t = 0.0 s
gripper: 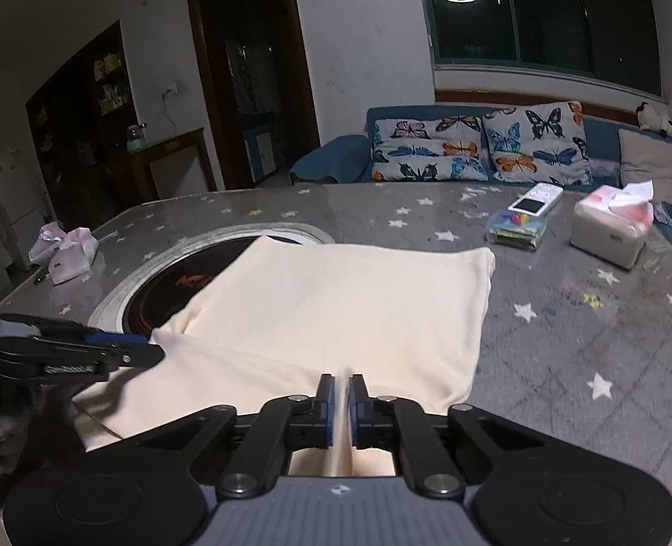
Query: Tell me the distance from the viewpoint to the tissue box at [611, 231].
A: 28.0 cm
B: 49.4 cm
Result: A
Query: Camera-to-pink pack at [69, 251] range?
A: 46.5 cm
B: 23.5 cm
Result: A
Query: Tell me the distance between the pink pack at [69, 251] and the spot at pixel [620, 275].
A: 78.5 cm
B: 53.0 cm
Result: A
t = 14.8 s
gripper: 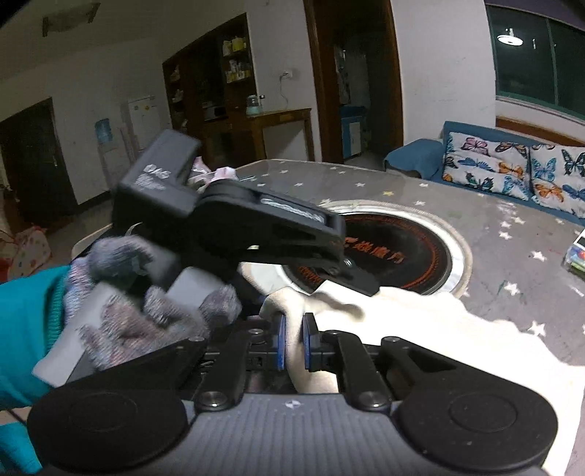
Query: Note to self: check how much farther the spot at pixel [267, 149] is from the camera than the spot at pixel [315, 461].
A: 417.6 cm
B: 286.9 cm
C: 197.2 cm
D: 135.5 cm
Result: B
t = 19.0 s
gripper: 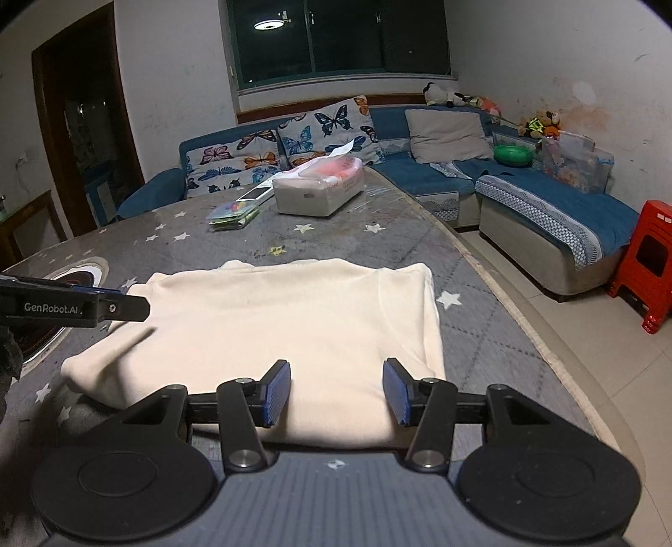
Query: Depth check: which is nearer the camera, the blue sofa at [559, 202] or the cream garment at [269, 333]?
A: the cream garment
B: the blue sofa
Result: A
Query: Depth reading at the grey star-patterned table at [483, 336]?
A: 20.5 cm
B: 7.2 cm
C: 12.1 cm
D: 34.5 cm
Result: A
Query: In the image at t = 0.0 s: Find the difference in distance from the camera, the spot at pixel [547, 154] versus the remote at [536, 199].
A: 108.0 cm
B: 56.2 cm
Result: A
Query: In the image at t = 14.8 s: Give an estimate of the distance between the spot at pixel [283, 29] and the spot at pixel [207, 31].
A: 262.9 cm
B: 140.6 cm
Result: B
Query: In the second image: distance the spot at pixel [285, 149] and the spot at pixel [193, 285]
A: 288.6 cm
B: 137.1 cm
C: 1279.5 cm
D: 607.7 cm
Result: A
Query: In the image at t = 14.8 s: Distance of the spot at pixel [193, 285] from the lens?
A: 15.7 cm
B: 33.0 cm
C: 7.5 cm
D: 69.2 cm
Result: A
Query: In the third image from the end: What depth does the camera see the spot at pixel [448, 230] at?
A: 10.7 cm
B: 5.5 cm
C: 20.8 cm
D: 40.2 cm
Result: D
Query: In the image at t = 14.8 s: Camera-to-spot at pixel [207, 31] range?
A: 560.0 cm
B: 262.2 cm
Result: B
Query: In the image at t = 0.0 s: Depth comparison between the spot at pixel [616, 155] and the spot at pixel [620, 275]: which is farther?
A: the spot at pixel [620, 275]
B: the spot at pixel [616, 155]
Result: B
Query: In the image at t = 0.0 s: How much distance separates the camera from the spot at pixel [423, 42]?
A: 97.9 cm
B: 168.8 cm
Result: B
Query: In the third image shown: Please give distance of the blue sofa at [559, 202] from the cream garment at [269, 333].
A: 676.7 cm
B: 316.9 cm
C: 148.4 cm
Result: C
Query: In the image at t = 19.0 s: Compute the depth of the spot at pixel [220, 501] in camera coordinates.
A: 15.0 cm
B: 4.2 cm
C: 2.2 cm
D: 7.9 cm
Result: B
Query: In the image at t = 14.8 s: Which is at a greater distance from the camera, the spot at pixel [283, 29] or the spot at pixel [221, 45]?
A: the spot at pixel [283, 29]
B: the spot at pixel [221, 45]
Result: B
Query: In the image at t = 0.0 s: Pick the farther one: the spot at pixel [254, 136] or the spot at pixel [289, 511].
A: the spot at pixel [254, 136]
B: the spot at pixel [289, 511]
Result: A
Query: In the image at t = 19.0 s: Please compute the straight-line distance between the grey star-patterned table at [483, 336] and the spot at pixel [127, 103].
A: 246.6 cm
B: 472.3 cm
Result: A
